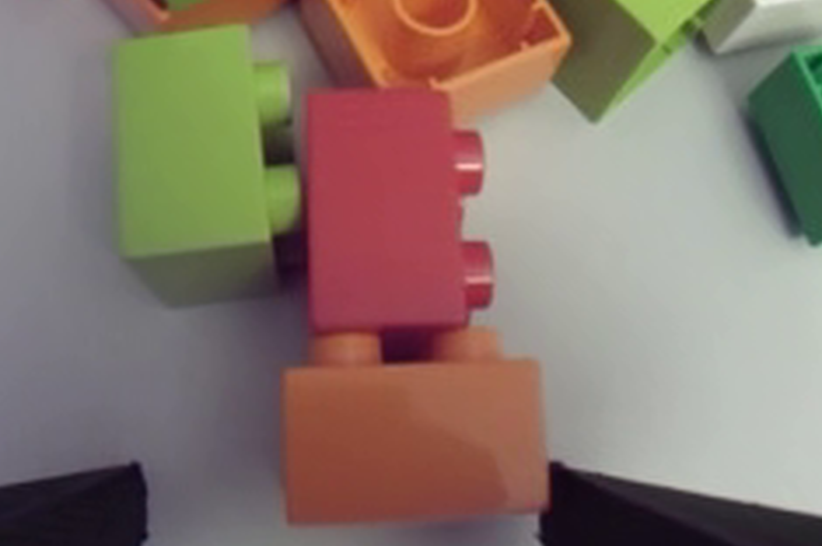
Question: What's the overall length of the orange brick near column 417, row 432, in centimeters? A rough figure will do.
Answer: 3 centimeters

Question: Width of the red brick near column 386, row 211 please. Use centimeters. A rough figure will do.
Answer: 2 centimeters

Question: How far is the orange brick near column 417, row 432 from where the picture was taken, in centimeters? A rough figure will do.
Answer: 9 centimeters

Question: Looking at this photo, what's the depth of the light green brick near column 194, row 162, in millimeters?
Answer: 99 millimeters

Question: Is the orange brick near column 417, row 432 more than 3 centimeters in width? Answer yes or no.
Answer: no

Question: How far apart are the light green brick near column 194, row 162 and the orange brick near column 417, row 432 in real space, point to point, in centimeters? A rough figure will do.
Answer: 4 centimeters

